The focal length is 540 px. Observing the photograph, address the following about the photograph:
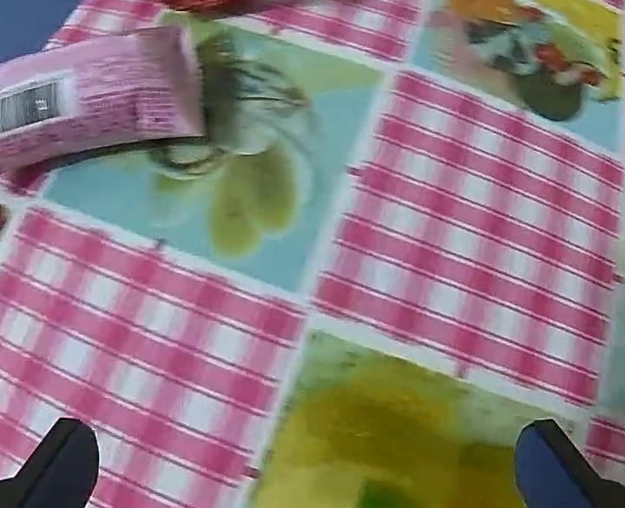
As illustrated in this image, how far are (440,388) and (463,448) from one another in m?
0.024

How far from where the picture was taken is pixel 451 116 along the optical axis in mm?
233

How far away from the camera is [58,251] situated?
195mm

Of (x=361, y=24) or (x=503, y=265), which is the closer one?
(x=503, y=265)

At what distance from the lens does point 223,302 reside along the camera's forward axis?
19.4 cm

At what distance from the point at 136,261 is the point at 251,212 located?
4.9cm

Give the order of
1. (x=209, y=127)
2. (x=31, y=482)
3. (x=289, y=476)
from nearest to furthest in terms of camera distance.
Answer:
(x=31, y=482) < (x=289, y=476) < (x=209, y=127)

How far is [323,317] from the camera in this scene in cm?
19.4

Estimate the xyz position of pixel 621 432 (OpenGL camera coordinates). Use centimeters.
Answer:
(12.9, -7.3, -18.6)

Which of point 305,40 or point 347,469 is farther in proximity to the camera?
point 305,40

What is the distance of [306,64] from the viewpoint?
0.237 m

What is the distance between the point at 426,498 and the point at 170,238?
0.448 ft

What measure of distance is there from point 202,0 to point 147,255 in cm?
12.5

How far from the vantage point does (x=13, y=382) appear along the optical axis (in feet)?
0.574

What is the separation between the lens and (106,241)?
19.8cm

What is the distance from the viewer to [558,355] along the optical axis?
0.196 metres

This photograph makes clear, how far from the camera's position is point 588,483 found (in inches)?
3.20

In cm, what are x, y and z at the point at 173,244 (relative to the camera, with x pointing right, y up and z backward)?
(-5.3, 0.4, -20.0)

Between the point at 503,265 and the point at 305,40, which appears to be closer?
the point at 503,265

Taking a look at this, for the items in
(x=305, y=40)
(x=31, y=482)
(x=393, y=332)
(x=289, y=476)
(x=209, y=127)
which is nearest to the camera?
(x=31, y=482)

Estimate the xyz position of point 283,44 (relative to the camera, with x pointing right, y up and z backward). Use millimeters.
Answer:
(-13, 100, -240)

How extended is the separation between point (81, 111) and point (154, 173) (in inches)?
1.62

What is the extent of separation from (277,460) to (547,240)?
5.61 inches
